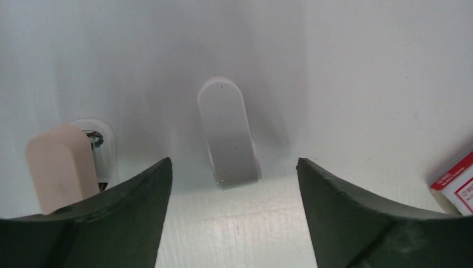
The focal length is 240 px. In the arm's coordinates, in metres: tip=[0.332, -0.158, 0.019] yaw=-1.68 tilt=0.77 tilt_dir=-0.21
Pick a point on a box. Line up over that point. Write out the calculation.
Box: pixel (452, 188)
Spot straight below the gripper: (233, 160)
Offset right in the picture ≈ 0.149 m
Offset up in the picture ≈ -0.021 m
Picture right, in the arm's axes = (cos(yaw), sin(yaw)) = (cos(-1.68), sin(-1.68)) = (-0.109, -0.994)
Picture up, in the arm's axes = (-sin(yaw), cos(yaw)) = (0.994, -0.109)
Move = offset right × picture right + offset up × picture up = 0.149 × (-0.109, -0.994) + (-0.021) × (0.994, -0.109) = (-0.037, -0.146) m
Goal = tip + move = (0.332, -0.158) + (-0.037, -0.146) = (0.295, -0.304) m
Length of the move = √((-0.037)² + (-0.146)²) = 0.151 m
Lined up before moving (within 0.02 m)? 0.151 ≥ 0.02, so no
